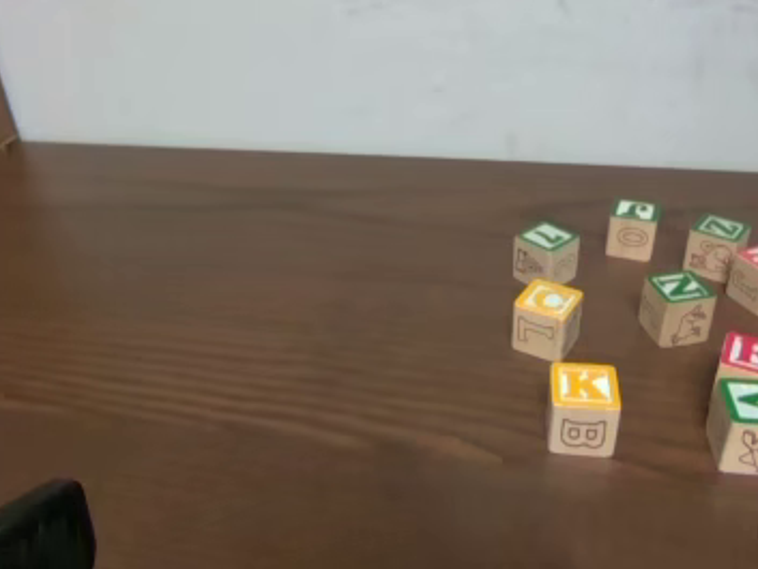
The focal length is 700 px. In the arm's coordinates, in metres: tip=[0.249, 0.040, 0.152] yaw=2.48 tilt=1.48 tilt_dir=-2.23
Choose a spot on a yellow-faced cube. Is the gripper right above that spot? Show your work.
Yellow-faced cube: at (548, 308)
Going straight down, the gripper lands: below the image
Gap right in the image ~ 0.065 m
Gap up in the image ~ 0.243 m
Image right, in the arm's axes = (cos(yaw), sin(yaw)) = (cos(2.48), sin(2.48)) = (-0.789, 0.614)
Image up, in the arm's axes = (-sin(yaw), cos(yaw)) = (-0.614, -0.789)
Move = gap right * image right + gap up * image up = 0.065 * (-0.789, 0.614) + 0.243 * (-0.614, -0.789) = (-0.200, -0.152) m
Target = tip + move = (0.249, 0.040) + (-0.200, -0.152) = (0.049, -0.112) m
Distance to move = sqrt((-0.200)**2 + (-0.152)**2) = 0.251 m
Lined up (within 0.02 m)? 0.251 >= 0.02, so no
